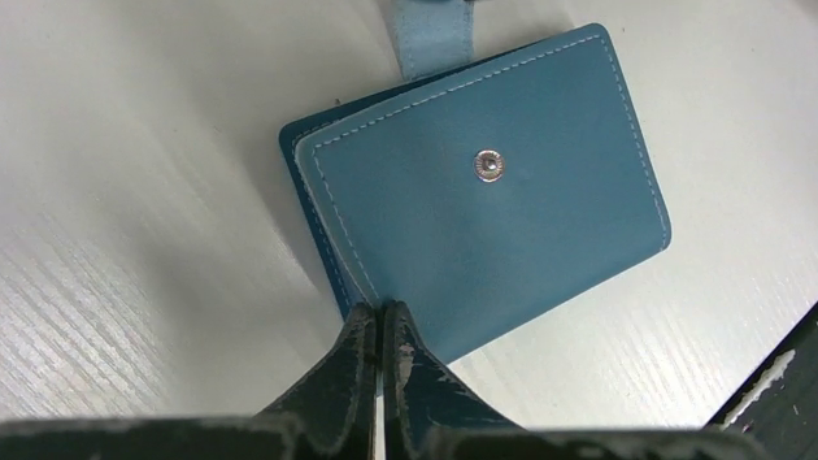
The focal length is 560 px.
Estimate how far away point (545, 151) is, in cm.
15.6
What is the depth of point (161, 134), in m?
0.140
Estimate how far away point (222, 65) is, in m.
0.144
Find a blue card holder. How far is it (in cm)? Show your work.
Pixel: (474, 241)
Endpoints: (322, 257), (646, 149)
Apparent size = √((646 - 322)² + (257 - 149)²) = 342 px
Real size ≈ 10.1 cm
Depth = focal length × real size / apparent size = 560 × 10.1 / 342 = 16.5 cm
